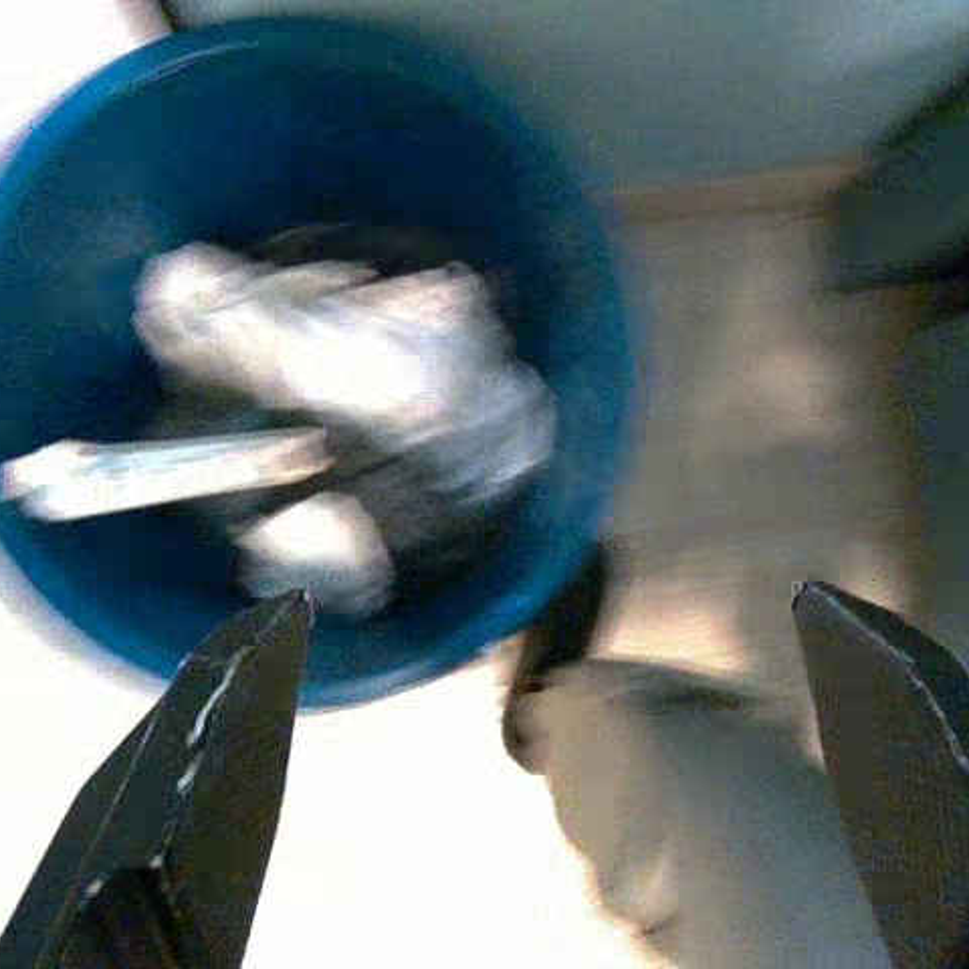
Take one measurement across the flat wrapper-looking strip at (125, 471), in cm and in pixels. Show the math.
Actual size ≈ 15.6 cm
Edge pixels: (0, 492), (324, 439)
Apparent size = √((324 - 0)² + (492 - 439)²) = 328 px
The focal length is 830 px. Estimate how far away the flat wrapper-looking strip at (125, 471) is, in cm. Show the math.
Depth = focal length × actual size / apparent size = 830 × 15.6 / 328 = 39.5 cm
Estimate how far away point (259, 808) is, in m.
0.090
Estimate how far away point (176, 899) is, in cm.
6.9
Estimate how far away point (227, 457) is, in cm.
42.3
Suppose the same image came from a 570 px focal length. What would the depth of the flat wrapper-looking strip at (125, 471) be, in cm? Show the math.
Depth = focal length × actual size / apparent size = 570 × 15.6 / 328 = 27.1 cm
